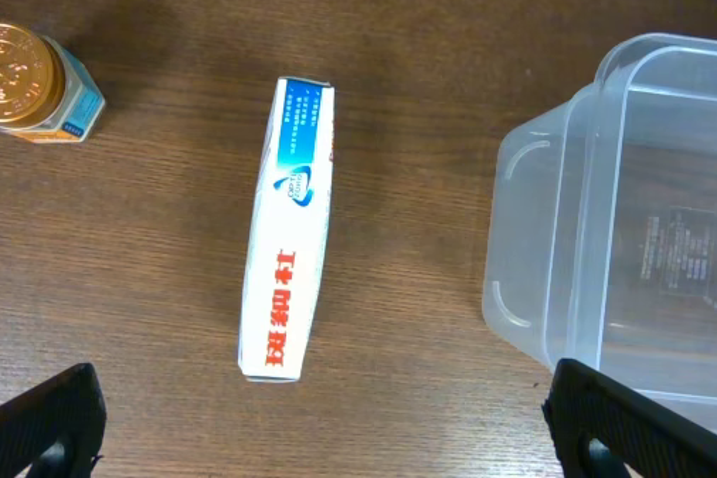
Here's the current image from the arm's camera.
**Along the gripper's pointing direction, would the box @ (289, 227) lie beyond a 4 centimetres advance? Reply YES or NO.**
YES

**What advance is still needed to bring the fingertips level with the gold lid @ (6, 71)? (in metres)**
0.110 metres

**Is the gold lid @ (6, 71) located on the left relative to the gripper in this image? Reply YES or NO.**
YES

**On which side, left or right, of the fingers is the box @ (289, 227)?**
left

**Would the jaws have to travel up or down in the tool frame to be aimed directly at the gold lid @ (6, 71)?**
up

